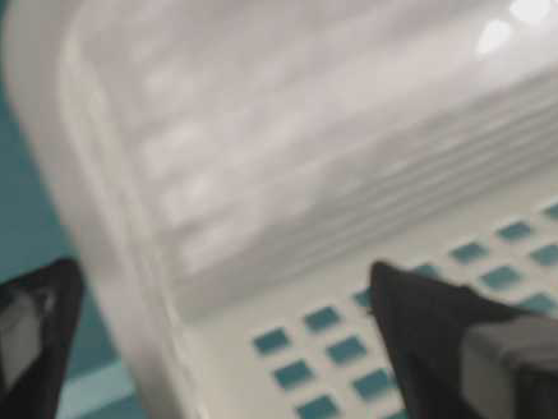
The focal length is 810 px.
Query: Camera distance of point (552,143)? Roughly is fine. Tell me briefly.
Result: The depth of point (552,143) is 26cm.
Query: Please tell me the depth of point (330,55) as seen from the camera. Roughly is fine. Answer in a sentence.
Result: From where the picture was taken, point (330,55) is about 22cm away.
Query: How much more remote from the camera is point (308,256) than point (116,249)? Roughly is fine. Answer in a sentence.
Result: The additional distance from the camera to point (308,256), beyond point (116,249), is 15cm.
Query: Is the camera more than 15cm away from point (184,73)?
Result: yes
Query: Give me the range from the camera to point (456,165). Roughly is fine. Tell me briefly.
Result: Point (456,165) lies at roughly 25cm from the camera.
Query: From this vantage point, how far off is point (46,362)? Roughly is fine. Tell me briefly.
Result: The camera's distance to point (46,362) comes out to 14cm.
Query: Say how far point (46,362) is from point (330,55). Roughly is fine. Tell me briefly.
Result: The distance separating point (46,362) and point (330,55) is roughly 12cm.
